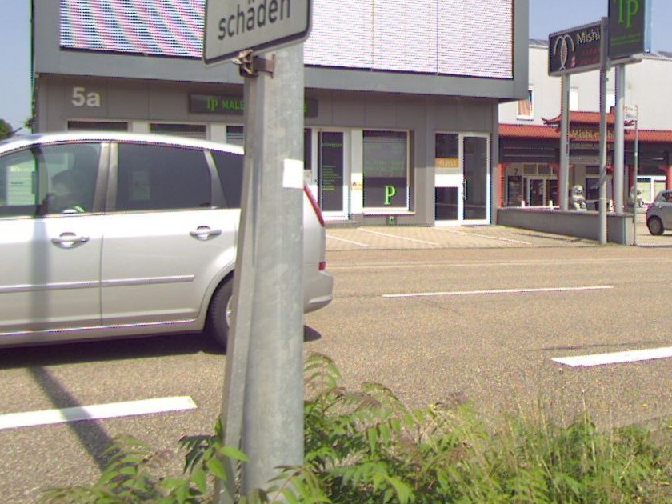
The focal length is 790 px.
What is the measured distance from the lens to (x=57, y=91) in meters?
19.4

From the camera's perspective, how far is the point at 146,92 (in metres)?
20.2

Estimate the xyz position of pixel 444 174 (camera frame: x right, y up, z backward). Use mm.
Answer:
(3293, 2273, -23564)

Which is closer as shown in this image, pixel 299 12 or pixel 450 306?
pixel 299 12

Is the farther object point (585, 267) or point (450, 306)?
point (585, 267)

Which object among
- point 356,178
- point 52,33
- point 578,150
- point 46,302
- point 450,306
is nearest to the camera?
point 46,302

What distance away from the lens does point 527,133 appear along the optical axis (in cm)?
3724

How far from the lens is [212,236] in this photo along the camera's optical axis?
5.78m

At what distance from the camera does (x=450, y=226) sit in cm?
2124

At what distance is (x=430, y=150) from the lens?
23168mm

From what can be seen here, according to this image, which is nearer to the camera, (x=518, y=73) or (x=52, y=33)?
(x=52, y=33)

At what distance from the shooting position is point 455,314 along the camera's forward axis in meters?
7.65

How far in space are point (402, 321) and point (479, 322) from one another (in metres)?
0.72

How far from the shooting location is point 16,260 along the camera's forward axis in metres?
5.24

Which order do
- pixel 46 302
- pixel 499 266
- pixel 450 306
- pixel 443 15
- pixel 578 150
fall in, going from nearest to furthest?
1. pixel 46 302
2. pixel 450 306
3. pixel 499 266
4. pixel 443 15
5. pixel 578 150

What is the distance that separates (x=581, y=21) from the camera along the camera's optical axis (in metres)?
20.8

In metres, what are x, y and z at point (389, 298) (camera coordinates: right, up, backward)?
(0.45, -0.36, -6.53)

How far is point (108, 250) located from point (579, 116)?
117 feet

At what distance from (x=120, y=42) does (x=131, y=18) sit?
0.62 m

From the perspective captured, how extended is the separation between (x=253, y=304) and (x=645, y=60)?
43.7 metres

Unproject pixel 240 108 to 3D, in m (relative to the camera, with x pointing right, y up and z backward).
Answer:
(-2.55, 3.71, -21.06)

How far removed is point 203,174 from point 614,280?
21.8 ft

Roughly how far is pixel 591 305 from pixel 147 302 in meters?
4.86
